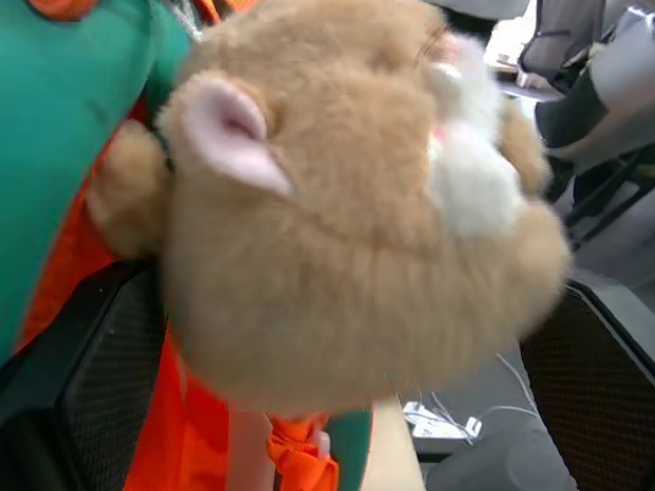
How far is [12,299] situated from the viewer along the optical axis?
0.067 m

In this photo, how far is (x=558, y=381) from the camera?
0.267 feet

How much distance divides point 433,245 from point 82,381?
0.050 metres

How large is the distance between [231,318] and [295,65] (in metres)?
0.041

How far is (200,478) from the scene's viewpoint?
140 mm

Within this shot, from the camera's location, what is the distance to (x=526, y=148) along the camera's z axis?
7.9cm

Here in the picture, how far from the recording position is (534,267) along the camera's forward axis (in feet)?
0.240

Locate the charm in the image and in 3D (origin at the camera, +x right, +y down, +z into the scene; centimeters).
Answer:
(355,187), at (0.4, -0.8, 6.8)

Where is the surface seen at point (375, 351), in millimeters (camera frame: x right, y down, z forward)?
(7, 15, 69)

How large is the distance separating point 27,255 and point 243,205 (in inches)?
1.28

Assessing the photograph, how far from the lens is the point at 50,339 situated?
64 millimetres

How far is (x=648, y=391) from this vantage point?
6.4cm

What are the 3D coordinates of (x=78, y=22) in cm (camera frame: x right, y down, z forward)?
(-4.0, -3.6, 7.5)

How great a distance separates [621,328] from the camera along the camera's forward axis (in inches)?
2.74
